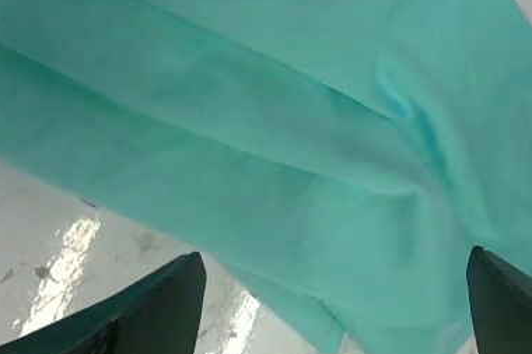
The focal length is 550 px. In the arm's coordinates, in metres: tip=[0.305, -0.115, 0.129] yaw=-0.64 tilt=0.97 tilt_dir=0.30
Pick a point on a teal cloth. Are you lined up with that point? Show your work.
Teal cloth: at (335, 111)
Where the gripper would land if it went straight down: (162, 211)
Error right in the image ≈ 0.081 m
Error up in the image ≈ 0.042 m
Image right, in the arm's axes = (cos(yaw), sin(yaw)) = (cos(-0.64), sin(-0.64)) = (0.802, -0.597)
Image up, in the arm's axes = (-sin(yaw), cos(yaw)) = (0.597, 0.802)
Move = error right × image right + error up × image up = 0.081 × (0.802, -0.597) + 0.042 × (0.597, 0.802) = (0.090, -0.015) m
Target = tip + move = (0.305, -0.115) + (0.090, -0.015) = (0.395, -0.130) m
Distance to move = √(0.090² + (-0.015)²) = 0.091 m
Lined up (within 0.02 m)? 0.091 ≥ 0.02, so no
